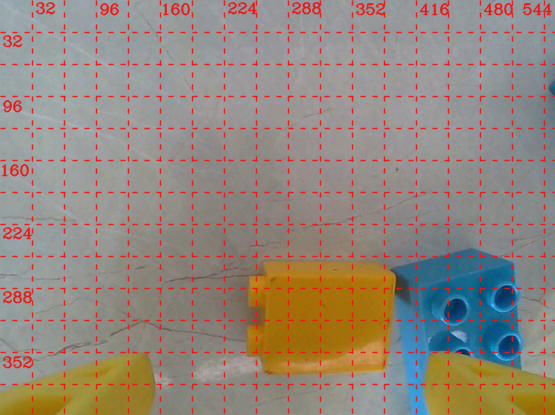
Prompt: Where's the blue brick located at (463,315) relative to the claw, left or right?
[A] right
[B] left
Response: [A] right

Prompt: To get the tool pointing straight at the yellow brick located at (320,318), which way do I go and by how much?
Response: Right: 0.9 centimetres and up: 0.1 centimetres.

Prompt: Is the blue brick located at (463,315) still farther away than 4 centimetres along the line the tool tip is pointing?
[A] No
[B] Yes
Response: [A] No

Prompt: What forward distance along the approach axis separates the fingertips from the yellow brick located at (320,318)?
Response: 1.9 centimetres.

